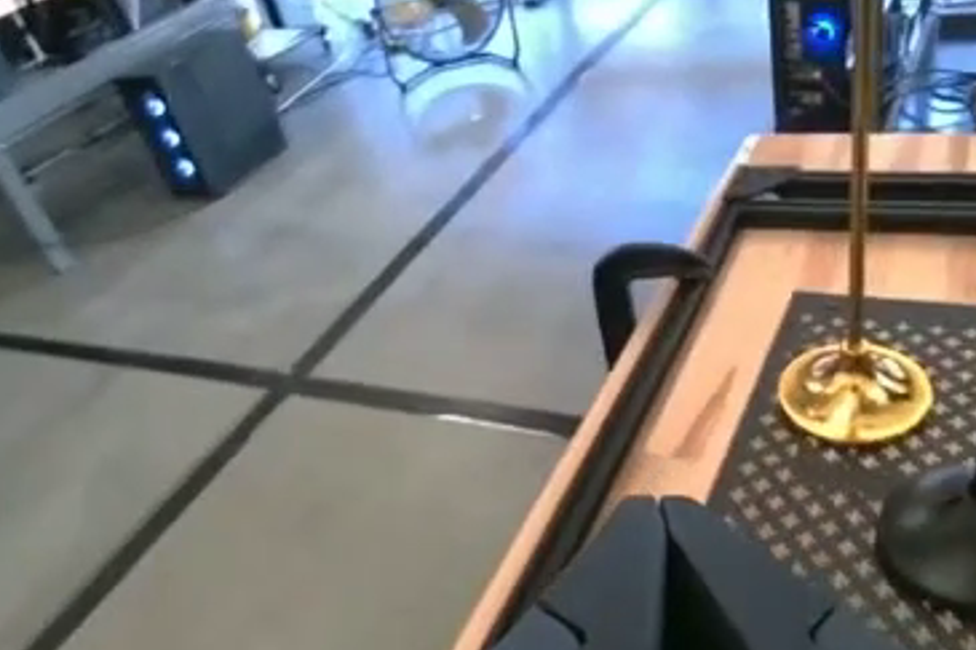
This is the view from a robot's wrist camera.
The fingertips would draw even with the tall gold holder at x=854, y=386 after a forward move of 27.9 cm.
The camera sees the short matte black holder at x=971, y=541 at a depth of 32.7 cm.
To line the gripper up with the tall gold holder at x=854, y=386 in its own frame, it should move 11.3 cm to the right and 7.8 cm down.
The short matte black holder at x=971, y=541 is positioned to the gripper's right.
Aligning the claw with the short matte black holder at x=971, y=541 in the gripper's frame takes 13.6 cm to the right and 10.9 cm down.
